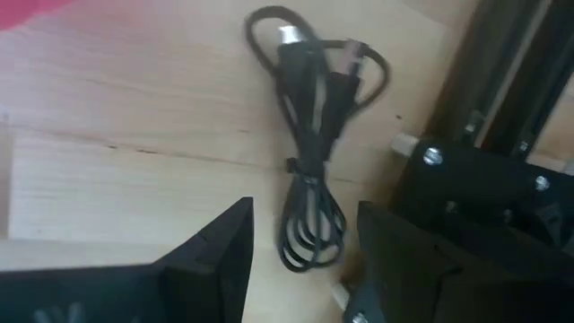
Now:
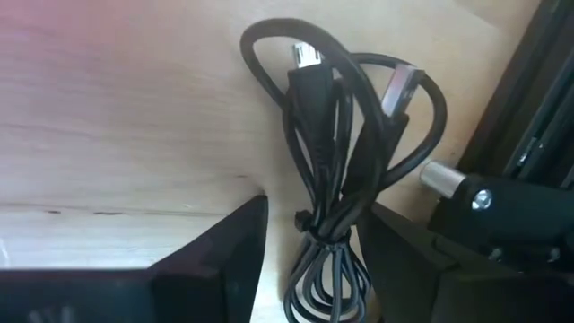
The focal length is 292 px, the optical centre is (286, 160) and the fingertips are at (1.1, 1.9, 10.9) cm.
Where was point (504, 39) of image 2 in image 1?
[449, 33]
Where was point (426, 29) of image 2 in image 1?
[383, 23]
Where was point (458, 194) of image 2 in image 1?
[415, 153]
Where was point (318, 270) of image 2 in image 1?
[302, 209]
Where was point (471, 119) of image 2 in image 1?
[430, 98]
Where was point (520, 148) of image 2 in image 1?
[466, 119]
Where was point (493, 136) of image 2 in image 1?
[448, 112]
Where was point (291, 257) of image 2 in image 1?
[282, 198]
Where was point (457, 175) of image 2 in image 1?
[415, 139]
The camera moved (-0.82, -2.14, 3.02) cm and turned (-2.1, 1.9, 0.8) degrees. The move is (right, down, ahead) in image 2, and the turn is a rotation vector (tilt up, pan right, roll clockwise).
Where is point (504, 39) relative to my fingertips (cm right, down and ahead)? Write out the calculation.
In image 1: (449, 33)
Lens distortion: small
Corrected for the turn = (449, 33) rotated by (2.1, -1.9, -0.8) degrees = (437, 20)
Parallax in x = 437 - 504 = -67 px
Pixels from centre = 437 - 286 = 151 px
Depth = (focal length × move right - pixels from centre × move ahead) / parallax = (292 × (-0.82) - 151 × 3.02) / (-67) = (-239.44 - 456.02) / (-67) = -695.46 / (-67) = 10.4 cm
Right of the camera ≈ 7.9 cm
Down from the camera ≈ -4.4 cm
From the fingertips = (right, down, depth) - fingertips = (7.9, -4.4, 10.4) - (1.1, 1.9, 10.9) = (6.8, -6.3, -0.5) cm
Between the fingers? no
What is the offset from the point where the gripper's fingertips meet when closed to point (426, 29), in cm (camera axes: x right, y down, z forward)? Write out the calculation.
In image 1: (383, 23)
Lens distortion: small
Corrected for the turn = (383, 23) rotated by (2.1, -1.9, -0.8) degrees = (372, 10)
Parallax in x = 372 - 426 = -54 px
Pixels from centre = 372 - 286 = 86 px
Depth = (focal length × move right - pixels from centre × move ahead) / parallax = (292 × (-0.82) - 86 × 3.02) / (-54) = (-239.44 - 259.72) / (-54) = -499.16 / (-54) = 9.2 cm
Right of the camera = (x - centre x) × depth / focal length = (426 - 286) × 9.2 / 292 = 4.4 cm
Down from the camera = (y - centre y) × depth / focal length = (29 - 160) × 9.2 / 292 = -4.1 cm
From the fingertips = (right, down, depth) - fingertips = (4.4, -4.1, 9.2) - (1.1, 1.9, 10.9) = (3.3, -6.0, -1.7) cm
Between the fingers? no
